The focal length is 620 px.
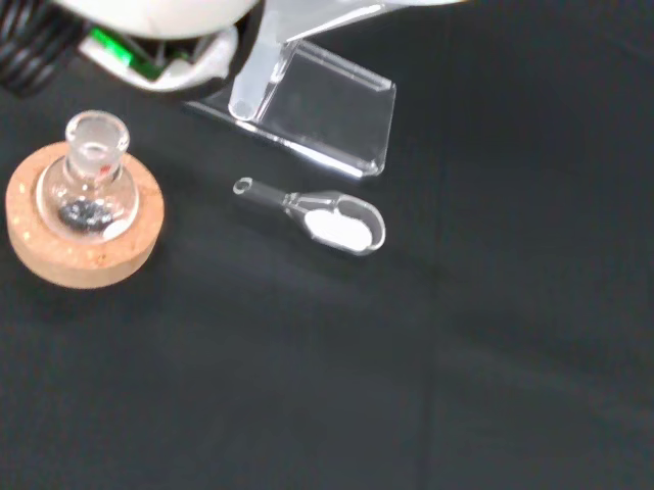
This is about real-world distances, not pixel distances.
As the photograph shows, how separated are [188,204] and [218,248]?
0.03 metres

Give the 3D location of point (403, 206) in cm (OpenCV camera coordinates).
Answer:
(5.5, -3.0, 46.7)

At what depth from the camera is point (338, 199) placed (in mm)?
411

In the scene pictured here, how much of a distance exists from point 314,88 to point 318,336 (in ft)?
0.65

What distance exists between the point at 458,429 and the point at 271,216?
0.18 meters

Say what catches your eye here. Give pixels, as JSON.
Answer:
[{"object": "small clear scoop", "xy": [325, 216]}]

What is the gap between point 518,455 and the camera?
417 mm

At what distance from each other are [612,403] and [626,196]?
210 mm

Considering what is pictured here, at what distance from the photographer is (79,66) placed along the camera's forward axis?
1.325ft

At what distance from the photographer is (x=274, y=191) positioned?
1.353 feet

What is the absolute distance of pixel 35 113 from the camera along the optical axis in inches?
14.89

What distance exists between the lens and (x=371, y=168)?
46.6 cm

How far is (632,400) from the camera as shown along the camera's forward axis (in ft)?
1.57

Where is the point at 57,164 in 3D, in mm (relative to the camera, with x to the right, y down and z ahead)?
(-139, -42, 322)

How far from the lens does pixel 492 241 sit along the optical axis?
0.49 meters

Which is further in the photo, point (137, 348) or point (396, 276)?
point (396, 276)

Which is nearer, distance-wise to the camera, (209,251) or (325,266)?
(209,251)

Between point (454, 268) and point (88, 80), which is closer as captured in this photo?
point (88, 80)
